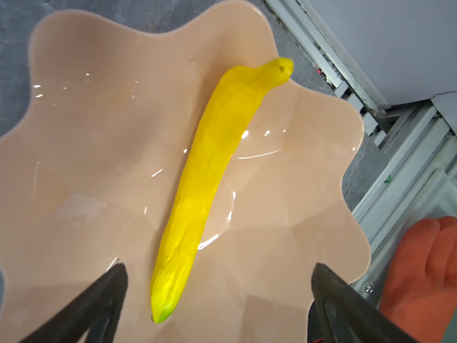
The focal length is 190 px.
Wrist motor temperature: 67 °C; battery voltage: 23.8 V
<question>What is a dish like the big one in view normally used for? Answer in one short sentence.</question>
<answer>It is normally used for holding or serving food.</answer>
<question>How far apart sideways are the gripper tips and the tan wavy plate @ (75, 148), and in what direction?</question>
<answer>0.097 m to the left.</answer>
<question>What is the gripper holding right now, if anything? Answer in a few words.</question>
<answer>Nothing, it's open and empty.</answer>
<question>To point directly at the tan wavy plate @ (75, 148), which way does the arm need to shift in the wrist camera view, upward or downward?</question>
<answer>Up.</answer>
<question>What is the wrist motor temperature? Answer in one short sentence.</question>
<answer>The wrist motor temperature is 67 °C.</answer>
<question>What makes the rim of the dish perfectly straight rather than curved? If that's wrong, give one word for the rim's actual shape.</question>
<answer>Wavy</answer>
